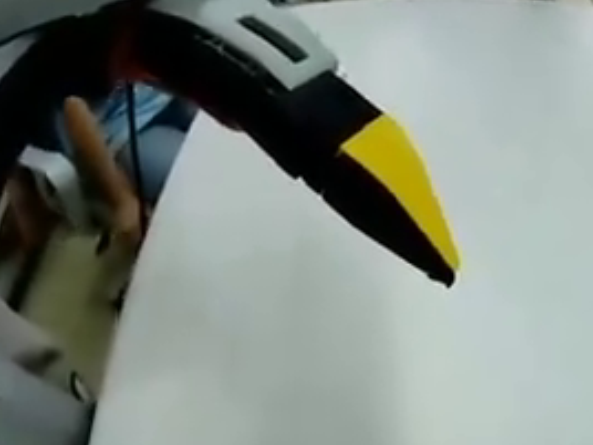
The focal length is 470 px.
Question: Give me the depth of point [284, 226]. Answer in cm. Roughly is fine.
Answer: roughly 27 centimetres

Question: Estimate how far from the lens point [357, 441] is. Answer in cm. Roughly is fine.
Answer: roughly 17 centimetres

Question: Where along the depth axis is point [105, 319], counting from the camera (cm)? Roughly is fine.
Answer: roughly 132 centimetres

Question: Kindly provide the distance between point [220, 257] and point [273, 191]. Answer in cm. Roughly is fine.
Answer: roughly 6 centimetres

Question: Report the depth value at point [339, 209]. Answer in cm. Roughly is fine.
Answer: roughly 13 centimetres

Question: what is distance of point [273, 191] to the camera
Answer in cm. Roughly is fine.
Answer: roughly 30 centimetres

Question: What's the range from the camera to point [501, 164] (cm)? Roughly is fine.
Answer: roughly 28 centimetres

